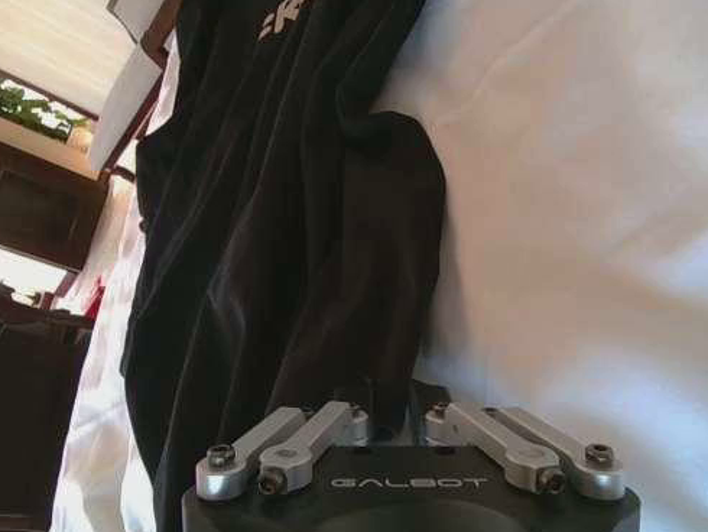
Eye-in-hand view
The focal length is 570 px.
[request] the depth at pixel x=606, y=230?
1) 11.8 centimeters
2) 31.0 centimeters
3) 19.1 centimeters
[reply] 3)
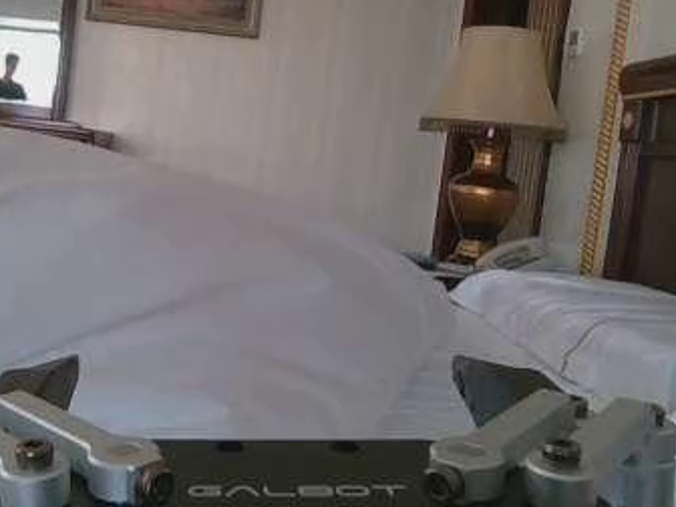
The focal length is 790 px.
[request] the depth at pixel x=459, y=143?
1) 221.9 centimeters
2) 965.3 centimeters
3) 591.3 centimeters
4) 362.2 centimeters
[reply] 4)
